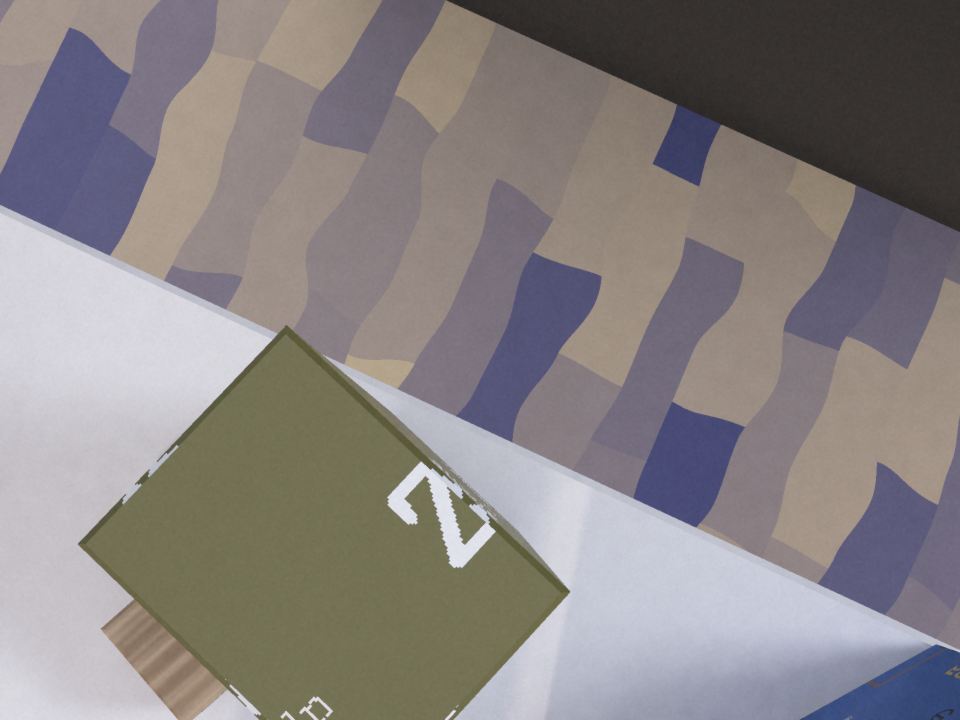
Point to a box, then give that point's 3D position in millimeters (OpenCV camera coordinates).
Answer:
(323, 553), at (-17, 21, 146)

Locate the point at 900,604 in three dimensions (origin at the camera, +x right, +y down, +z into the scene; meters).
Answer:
(0.340, 0.198, 1.071)

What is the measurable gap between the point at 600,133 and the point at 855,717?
845 mm

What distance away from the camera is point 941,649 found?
1.060 ft

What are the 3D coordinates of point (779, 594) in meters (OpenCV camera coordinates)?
(0.075, 0.059, 0.331)

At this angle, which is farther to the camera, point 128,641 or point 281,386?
point 128,641

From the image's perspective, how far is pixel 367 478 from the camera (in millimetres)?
147

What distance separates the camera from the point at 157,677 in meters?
0.30

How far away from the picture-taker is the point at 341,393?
0.15m

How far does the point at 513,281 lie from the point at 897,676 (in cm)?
79.1

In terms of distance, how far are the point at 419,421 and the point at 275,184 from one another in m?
0.80

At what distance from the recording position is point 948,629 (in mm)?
1070

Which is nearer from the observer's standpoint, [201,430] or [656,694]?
[201,430]

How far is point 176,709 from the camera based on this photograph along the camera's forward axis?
0.984 ft

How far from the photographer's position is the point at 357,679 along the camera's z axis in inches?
5.72

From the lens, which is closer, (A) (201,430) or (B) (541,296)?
(A) (201,430)

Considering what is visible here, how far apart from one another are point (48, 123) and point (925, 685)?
966 mm

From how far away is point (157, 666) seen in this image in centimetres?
30.1
